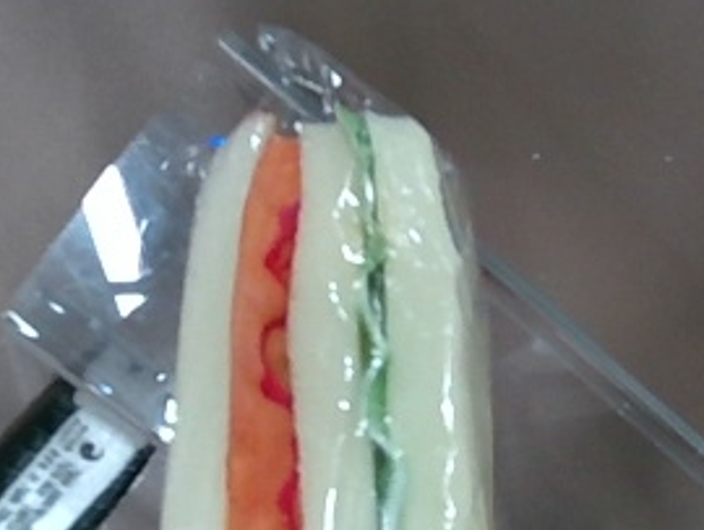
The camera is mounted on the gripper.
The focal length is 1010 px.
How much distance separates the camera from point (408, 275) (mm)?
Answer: 175 millimetres
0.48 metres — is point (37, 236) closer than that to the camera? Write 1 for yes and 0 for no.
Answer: 1
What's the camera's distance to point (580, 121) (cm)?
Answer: 36.7 centimetres
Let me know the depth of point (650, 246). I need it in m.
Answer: 0.376 metres
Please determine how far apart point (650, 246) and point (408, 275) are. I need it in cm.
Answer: 22.5 centimetres
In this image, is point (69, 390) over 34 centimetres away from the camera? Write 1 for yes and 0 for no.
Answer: 0
